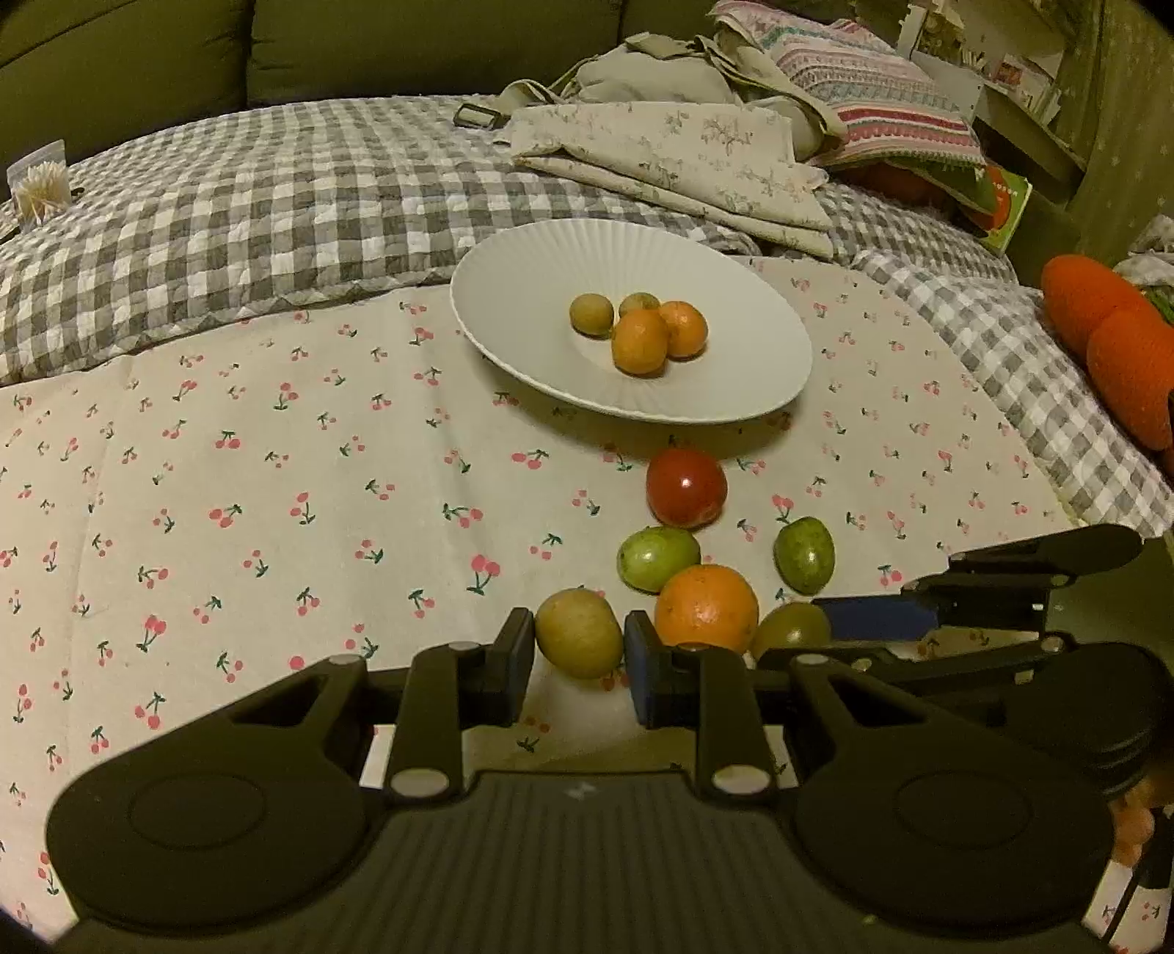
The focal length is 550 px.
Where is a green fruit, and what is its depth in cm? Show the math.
Location: (654, 555)
Edges: (623, 579), (688, 532)
Size in pixels = sqrt((688 - 623)^2 + (579 - 532)^2) = 80 px
True size ≈ 3.3 cm
Depth = focal length * true size / size in pixels = 550 * 3.3 / 80 = 22.7 cm
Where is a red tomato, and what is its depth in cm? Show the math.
Location: (687, 481)
Edges: (646, 486), (726, 490)
Size in pixels = sqrt((726 - 646)^2 + (490 - 486)^2) = 80 px
True size ≈ 3.7 cm
Depth = focal length * true size / size in pixels = 550 * 3.7 / 80 = 25.4 cm
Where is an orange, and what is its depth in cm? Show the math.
Location: (706, 604)
Edges: (657, 600), (758, 613)
Size in pixels = sqrt((758 - 657)^2 + (613 - 600)^2) = 102 px
True size ≈ 3.8 cm
Depth = focal length * true size / size in pixels = 550 * 3.8 / 102 = 20.5 cm
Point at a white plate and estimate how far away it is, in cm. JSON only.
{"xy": [515, 286], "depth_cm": 31.4}
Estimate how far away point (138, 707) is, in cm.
15.1
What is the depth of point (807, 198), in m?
0.441
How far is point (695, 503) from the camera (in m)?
0.235
